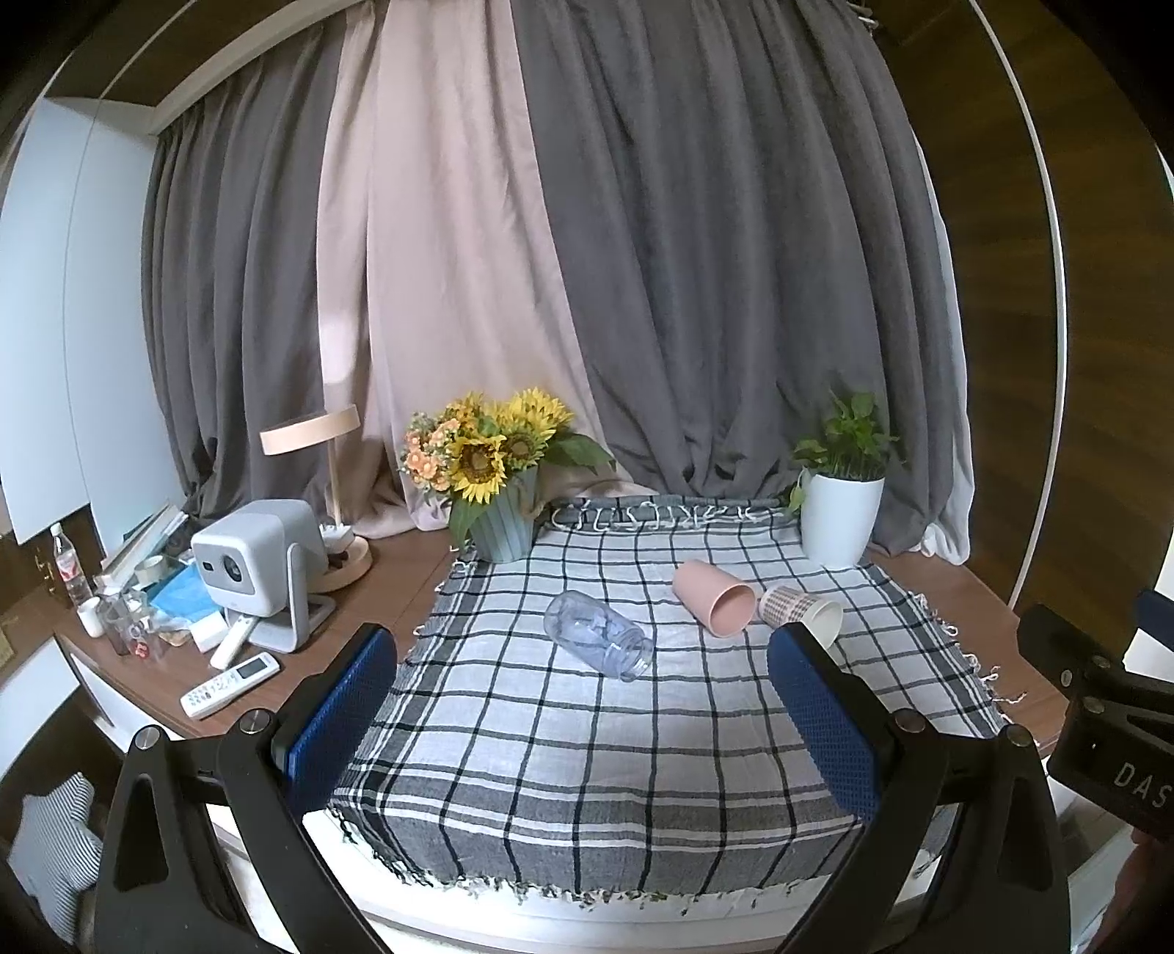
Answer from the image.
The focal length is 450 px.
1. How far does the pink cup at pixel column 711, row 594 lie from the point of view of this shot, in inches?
20.4 inches from the camera.
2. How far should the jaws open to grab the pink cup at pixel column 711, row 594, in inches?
2.6 inches
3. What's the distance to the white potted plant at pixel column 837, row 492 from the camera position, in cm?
Somewhere near 59.6 centimetres.
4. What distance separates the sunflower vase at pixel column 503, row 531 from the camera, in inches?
It's about 28.7 inches away.
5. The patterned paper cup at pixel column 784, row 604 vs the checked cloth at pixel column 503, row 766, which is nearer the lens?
Looks like the checked cloth.
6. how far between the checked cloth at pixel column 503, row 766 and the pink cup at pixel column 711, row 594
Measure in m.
Straight line: 0.307 metres.
